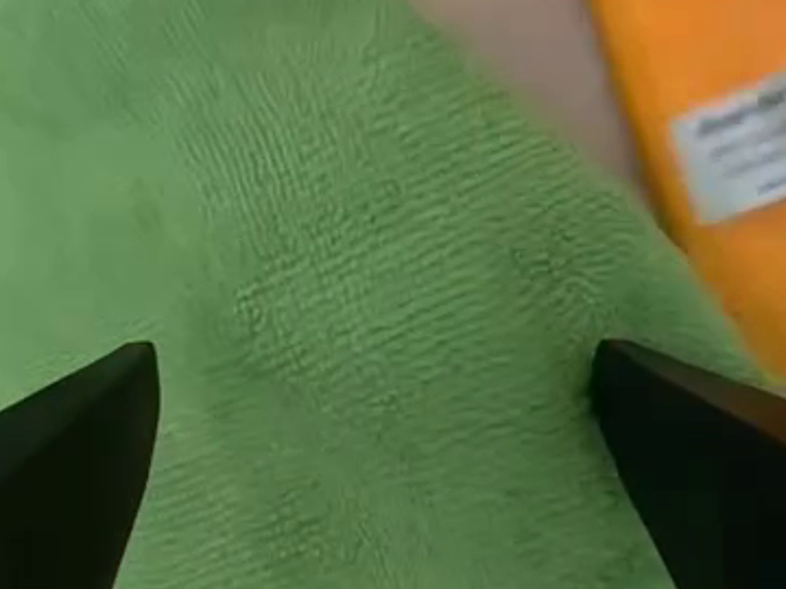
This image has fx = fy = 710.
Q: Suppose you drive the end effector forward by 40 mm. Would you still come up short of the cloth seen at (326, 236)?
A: no
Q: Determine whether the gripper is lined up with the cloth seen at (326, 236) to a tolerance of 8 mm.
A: no
